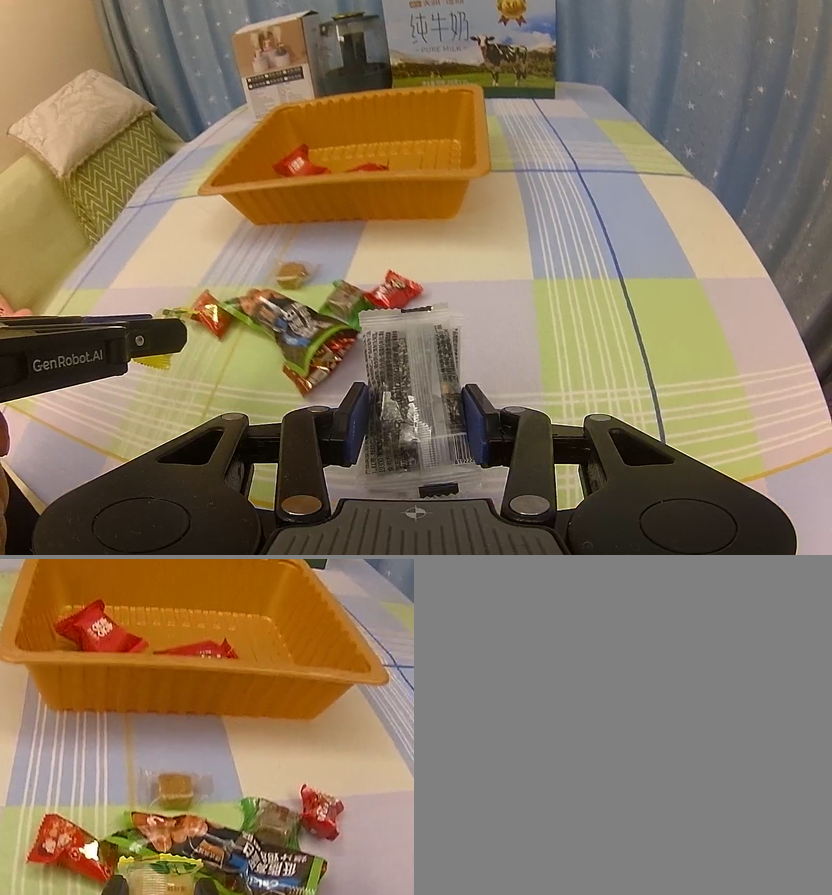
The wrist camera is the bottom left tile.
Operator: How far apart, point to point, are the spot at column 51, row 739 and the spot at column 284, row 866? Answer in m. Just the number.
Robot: 0.178
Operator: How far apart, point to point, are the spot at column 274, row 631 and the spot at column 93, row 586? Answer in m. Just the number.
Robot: 0.187
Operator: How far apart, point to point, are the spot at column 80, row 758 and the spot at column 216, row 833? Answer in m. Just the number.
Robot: 0.114
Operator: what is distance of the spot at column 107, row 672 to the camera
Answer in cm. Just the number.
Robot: 30.8
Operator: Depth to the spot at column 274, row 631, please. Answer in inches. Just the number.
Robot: 19.0
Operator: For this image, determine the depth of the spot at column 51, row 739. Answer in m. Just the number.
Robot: 0.316
